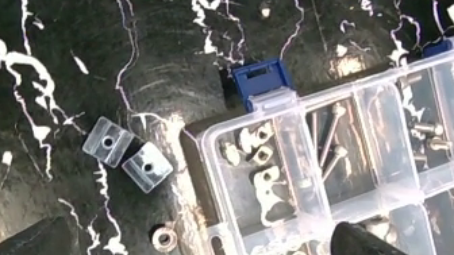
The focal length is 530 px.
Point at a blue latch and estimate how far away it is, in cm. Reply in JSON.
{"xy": [257, 78], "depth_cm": 26.9}
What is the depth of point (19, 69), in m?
0.26
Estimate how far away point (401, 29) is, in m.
0.30
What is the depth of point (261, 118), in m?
0.25
